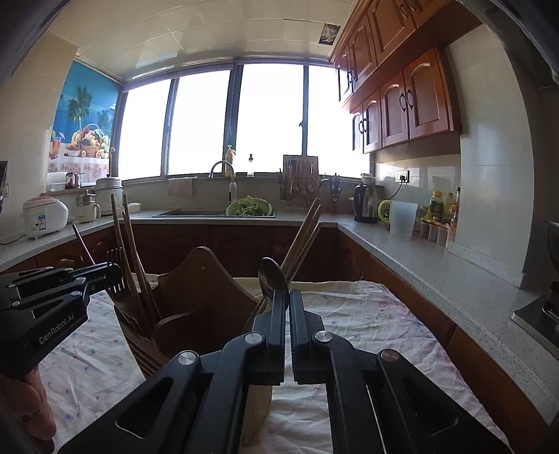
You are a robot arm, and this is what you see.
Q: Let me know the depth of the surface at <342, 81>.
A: 136 centimeters.
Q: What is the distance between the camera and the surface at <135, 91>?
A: 152 centimeters.
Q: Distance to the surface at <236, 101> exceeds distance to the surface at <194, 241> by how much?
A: 47 centimeters.
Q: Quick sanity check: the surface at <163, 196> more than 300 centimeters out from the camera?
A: No.
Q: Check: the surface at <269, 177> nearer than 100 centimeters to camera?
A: No.
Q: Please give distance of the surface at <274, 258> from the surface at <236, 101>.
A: 150 centimeters.
